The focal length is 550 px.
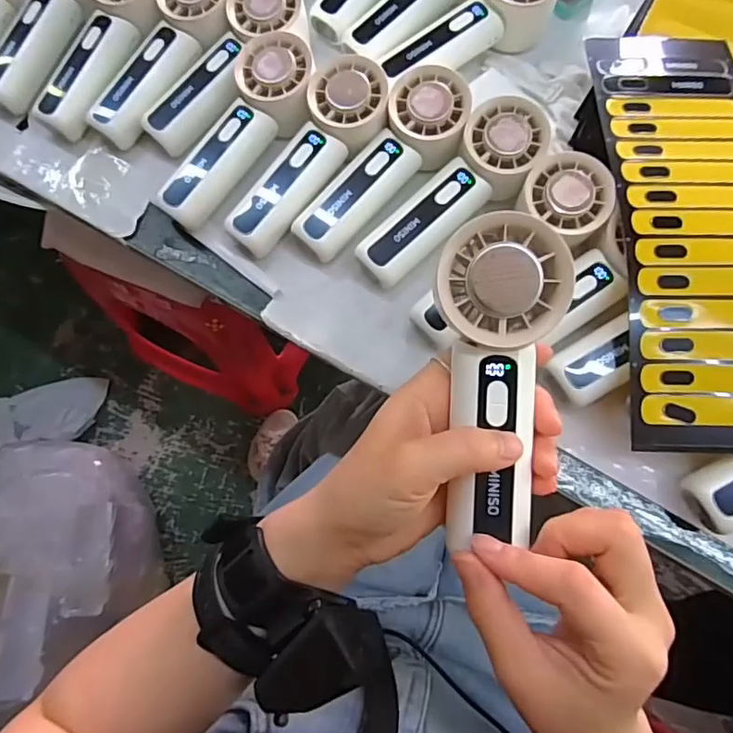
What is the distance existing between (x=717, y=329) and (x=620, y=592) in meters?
0.189

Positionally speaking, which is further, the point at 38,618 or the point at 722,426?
the point at 38,618

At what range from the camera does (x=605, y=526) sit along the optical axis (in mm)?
235

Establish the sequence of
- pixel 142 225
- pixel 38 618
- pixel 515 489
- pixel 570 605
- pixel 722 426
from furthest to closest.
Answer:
pixel 38 618
pixel 142 225
pixel 722 426
pixel 515 489
pixel 570 605

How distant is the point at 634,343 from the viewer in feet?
1.103

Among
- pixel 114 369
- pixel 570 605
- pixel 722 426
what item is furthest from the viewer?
pixel 114 369

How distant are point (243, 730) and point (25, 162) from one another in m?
0.455

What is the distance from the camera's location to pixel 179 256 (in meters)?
0.413

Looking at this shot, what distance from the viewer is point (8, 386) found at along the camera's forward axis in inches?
47.03

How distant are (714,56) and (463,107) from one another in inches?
7.92

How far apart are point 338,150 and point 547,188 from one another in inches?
5.87

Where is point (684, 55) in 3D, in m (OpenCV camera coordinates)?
(0.238, -0.235, 0.405)

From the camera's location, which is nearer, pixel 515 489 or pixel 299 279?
pixel 515 489

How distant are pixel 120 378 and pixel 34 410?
172mm

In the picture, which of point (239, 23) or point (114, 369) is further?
point (114, 369)

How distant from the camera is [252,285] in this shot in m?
0.404

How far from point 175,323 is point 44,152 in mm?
351

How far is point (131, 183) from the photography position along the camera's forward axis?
0.429 meters

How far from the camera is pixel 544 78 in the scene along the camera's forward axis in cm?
43.4

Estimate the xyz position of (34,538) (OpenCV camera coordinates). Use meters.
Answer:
(-0.520, 0.265, 0.876)

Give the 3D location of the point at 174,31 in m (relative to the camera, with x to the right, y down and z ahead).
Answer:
(-0.151, -0.265, 0.418)

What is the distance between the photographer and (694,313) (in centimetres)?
34.0

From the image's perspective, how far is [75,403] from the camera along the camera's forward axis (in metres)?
1.124
